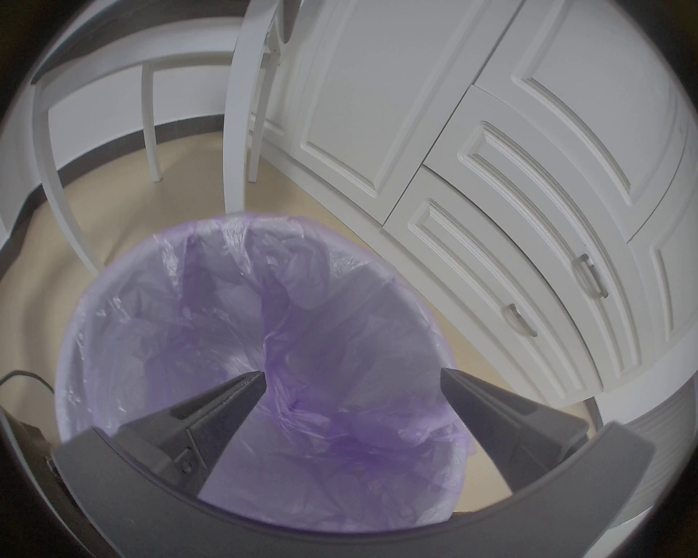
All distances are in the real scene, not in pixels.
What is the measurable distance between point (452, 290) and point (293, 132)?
2.093 ft

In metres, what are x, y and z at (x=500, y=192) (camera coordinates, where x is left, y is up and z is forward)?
(-0.270, 0.155, 0.262)

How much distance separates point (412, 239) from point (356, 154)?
246 millimetres

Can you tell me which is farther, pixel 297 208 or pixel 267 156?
pixel 267 156

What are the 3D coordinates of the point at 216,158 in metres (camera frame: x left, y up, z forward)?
(0.498, 0.451, 0.538)

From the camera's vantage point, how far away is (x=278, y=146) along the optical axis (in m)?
0.54

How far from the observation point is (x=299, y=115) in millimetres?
430

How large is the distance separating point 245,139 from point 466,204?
374 millimetres

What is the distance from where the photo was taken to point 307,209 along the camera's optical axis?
53.5 centimetres

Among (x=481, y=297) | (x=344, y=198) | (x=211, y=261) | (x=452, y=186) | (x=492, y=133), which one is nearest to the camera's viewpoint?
(x=211, y=261)

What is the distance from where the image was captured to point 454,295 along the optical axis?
0.43 meters

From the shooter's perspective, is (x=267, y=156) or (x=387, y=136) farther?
(x=267, y=156)

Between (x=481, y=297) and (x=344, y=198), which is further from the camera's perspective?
(x=344, y=198)

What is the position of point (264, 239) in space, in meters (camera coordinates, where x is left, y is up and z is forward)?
(0.054, 0.025, 0.113)

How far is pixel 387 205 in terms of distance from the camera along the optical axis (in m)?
0.43

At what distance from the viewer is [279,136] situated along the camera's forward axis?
0.51 m

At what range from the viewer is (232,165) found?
0.17 m

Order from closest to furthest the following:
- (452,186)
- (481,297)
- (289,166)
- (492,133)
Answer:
(492,133)
(452,186)
(481,297)
(289,166)

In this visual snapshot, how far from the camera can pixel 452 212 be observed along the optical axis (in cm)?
34.1

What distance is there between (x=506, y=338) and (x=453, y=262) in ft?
0.80

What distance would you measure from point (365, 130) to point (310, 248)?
1.319 ft

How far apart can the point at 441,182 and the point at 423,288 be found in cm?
26.7

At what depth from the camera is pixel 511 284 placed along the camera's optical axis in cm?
32.3
